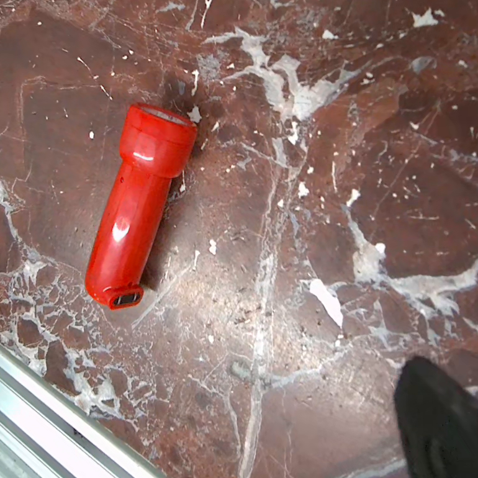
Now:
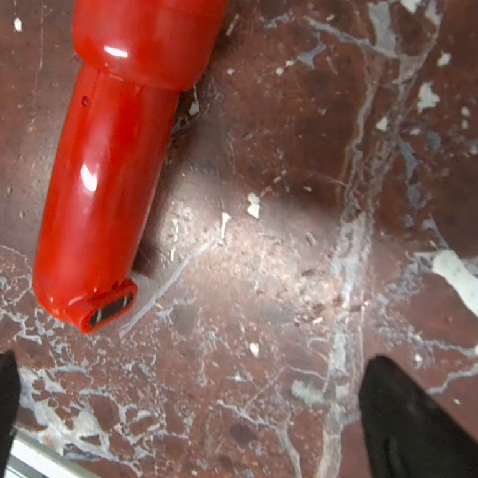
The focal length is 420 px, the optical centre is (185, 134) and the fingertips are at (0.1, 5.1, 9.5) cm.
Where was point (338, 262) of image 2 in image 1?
[258, 284]
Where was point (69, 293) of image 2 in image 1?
[104, 285]
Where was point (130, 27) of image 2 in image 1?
[146, 148]
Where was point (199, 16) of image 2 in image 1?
[183, 144]
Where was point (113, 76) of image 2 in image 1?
[137, 169]
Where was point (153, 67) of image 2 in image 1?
[158, 166]
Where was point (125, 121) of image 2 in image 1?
[142, 193]
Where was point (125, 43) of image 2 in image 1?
[144, 154]
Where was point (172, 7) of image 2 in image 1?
[166, 139]
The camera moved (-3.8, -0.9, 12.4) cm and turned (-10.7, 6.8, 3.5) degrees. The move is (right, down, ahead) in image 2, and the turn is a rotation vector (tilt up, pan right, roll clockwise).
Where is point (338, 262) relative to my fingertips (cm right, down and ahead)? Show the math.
In image 1: (258, 284)
Lens distortion: small
Corrected for the turn = (258, 284) rotated by (10.7, -6.8, -3.5) degrees = (211, 196)
Parallax in x = 211 - 338 = -127 px
Pixels from centre = 211 - 185 = 26 px
Depth = (focal length * move right - pixels from centre * move ahead) / parallax = (420 * (-3.8) - 26 * 12.4) / (-127) = (-1596 - 322.4) / (-127) = -1918.4 / (-127) = 15.1 cm
Right of the camera ~ 5.5 cm
Down from the camera ~ 4.3 cm
From the fingertips = (right, down, depth) - fingertips = (5.5, 4.3, 15.1) - (0.1, 5.1, 9.5) = (5.4, -0.8, 5.6) cm
If I closed now, would that point be between the fingertips? no
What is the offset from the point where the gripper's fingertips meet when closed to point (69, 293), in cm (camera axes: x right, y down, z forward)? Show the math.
In image 1: (104, 285)
Lens distortion: small, but non-square pixels can throw off triangulation
Depth ~ 14.4 cm
Right of the camera ~ -4.0 cm
Down from the camera ~ 5.1 cm
From the fingertips = (right, down, depth) - fingertips = (-4.0, 5.1, 14.4) - (0.1, 5.1, 9.5) = (-4.1, 0.0, 4.9) cm
If I closed now, would that point be between the fingertips? no
